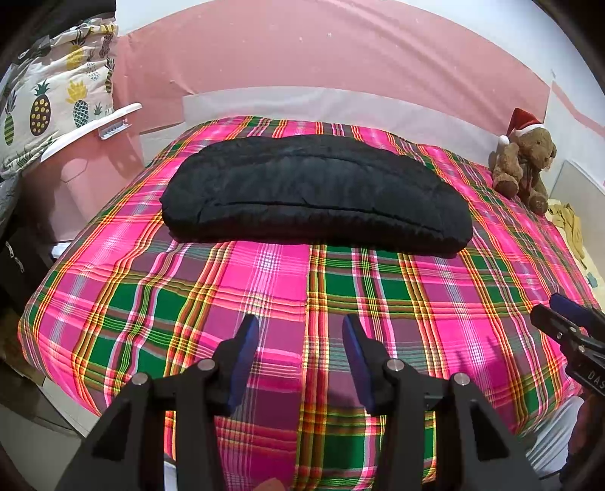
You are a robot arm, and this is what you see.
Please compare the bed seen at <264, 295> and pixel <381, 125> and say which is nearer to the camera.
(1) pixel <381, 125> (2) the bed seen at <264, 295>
2
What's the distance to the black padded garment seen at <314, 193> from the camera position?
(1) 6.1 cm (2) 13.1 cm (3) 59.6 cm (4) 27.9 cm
4
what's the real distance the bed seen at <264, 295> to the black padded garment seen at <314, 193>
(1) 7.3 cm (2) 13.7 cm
2
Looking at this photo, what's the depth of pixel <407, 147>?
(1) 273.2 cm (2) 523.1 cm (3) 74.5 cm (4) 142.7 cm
3
